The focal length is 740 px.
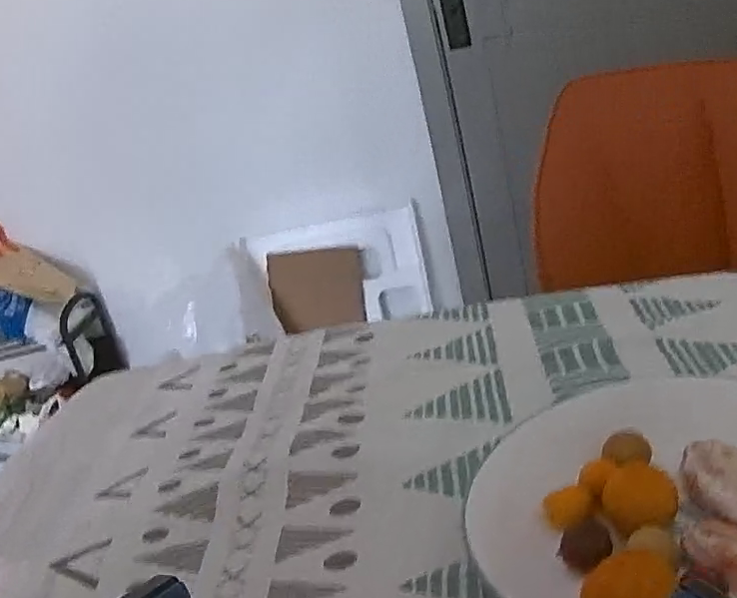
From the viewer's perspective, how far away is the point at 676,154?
813 mm

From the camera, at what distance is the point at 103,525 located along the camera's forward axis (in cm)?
46.0

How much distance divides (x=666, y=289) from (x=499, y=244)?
124.7cm

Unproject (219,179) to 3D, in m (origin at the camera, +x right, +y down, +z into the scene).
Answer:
(-0.382, -0.312, 1.878)

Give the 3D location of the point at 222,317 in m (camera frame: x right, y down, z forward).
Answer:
(-0.353, 0.041, 1.784)

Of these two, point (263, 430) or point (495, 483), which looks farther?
point (263, 430)

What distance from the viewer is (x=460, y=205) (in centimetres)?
180.9

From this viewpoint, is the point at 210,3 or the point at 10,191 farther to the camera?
the point at 10,191

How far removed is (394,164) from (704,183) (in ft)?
3.482

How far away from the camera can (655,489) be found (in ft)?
1.059

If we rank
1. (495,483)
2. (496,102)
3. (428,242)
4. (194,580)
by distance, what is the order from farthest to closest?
1. (428,242)
2. (496,102)
3. (194,580)
4. (495,483)

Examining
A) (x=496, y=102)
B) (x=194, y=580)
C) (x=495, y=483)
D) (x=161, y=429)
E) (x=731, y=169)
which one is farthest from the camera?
(x=496, y=102)

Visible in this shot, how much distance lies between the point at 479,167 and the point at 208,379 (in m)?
1.256

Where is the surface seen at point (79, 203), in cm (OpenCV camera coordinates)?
(-79.7, -28.1, 195.1)

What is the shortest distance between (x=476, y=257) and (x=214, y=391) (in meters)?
1.306

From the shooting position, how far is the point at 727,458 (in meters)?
0.348

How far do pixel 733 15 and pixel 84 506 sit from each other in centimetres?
170.4

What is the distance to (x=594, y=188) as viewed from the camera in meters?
0.799

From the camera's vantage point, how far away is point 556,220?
78.9 centimetres

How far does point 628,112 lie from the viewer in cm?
81.5

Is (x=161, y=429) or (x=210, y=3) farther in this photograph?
(x=210, y=3)

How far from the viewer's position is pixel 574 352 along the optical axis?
520mm

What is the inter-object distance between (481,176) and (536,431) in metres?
1.447
